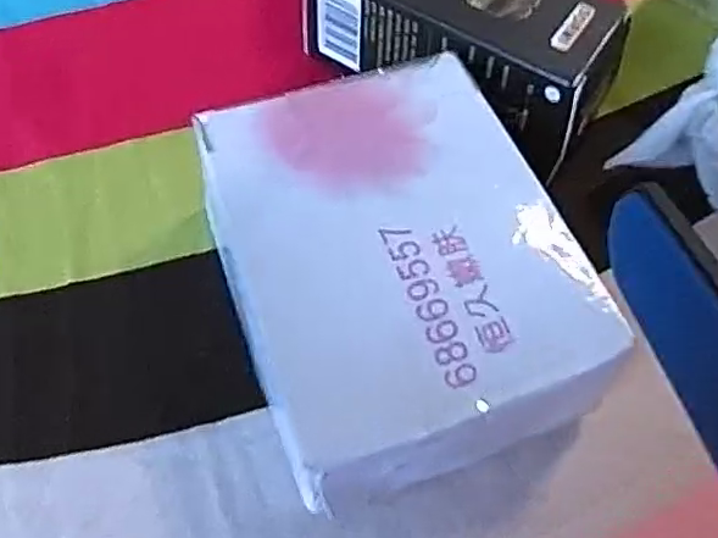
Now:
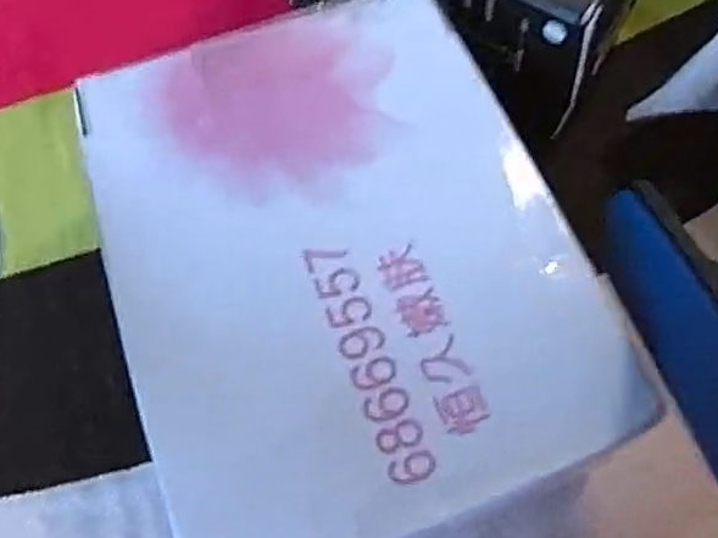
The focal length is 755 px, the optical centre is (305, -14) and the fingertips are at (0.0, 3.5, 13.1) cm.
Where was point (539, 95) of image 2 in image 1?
[539, 144]
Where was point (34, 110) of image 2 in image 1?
[132, 149]
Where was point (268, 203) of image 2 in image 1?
[352, 196]
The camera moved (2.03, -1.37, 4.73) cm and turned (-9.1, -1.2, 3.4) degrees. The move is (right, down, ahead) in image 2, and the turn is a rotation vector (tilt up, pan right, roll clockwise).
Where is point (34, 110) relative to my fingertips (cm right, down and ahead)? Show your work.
Match in image 1: (132, 149)
Lens distortion: large, but it has little effect on this depth
Corrected for the turn = (132, 149) rotated by (9.1, 1.2, -3.4) degrees = (158, 35)
Shift in x = 158 − 34 = 124 px
Pixels from centre = 158 − 305 = -147 px
Depth = (focal length × move right − pixels from centre × move ahead) / shift = (755 × 2.03 − (-147) × 4.73) / 124 = (1532.65 − (-695.31)) / 124 = 2227.96 / 124 = 18.0 cm
Right of the camera ≈ -6.8 cm
Down from the camera ≈ 3.1 cm
Offset = (right, down, depth) − fingertips = (-6.8, 3.1, 18.0) − (0.0, 3.5, 13.1) = (-6.8, -0.4, 4.9) cm
Between the fingers? no
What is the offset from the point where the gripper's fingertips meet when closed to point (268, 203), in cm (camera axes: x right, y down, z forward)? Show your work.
Match in image 1: (352, 196)
Lens distortion: small
Corrected for the turn = (352, 196) rotated by (9.1, 1.2, -3.4) degrees = (375, 68)
Shift in y = 68 − 203 = -135 px
Pixels from centre = 68 − (-14) = 82 px
Depth = (focal length × move down − pixels from centre × move ahead) / shift = (755 × (-1.37) − 82 × 4.73) / (-135) = (-1034.35 − 387.86) / (-135) = -1422.21 / (-135) = 10.5 cm
Right of the camera = (x − centre x) × depth / focal length = (268 − 305) × 10.5 / 755 = -0.5 cm
Down from the camera = (y − centre y) × depth / focal length = (203 − (-14)) × 10.5 / 755 = 3.0 cm
Offset = (right, down, depth) − fingertips = (-0.5, 3.0, 10.5) − (0.0, 3.5, 13.1) = (-0.5, -0.5, -2.6) cm
Between the fingers? maybe
